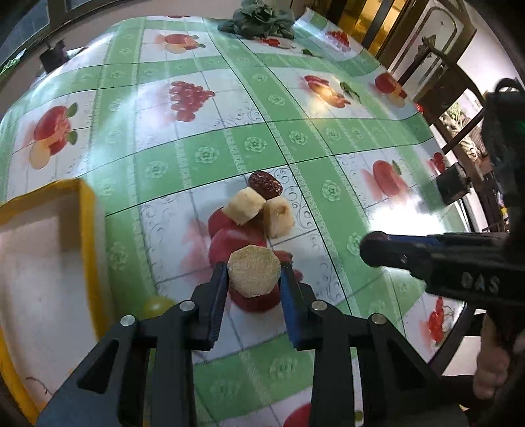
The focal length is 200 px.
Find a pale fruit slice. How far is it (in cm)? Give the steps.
Location: (245, 205)
Edges: (232, 219), (257, 192)
Size in the image = sqrt((257 - 232)^2 + (219 - 192)^2) = 37 px
Actual size ≈ 2.7 cm
Distance from the camera = focal length * actual size / size in the image = 200 * 2.7 / 37 = 14.6 cm
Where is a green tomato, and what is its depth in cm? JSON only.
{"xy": [157, 304], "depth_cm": 11.2}
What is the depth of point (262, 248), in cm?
11.7
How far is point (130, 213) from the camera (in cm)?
14.9
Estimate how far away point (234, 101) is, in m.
0.214
